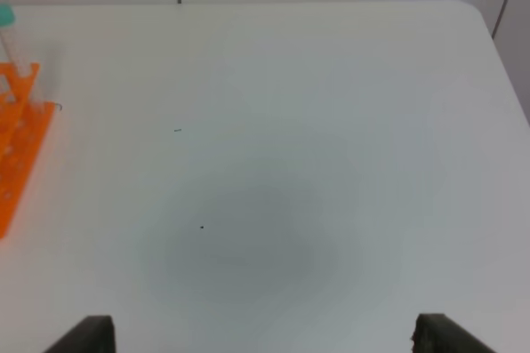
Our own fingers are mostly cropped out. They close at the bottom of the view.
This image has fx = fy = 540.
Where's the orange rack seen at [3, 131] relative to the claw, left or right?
left
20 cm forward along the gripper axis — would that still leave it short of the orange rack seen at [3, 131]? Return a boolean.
True
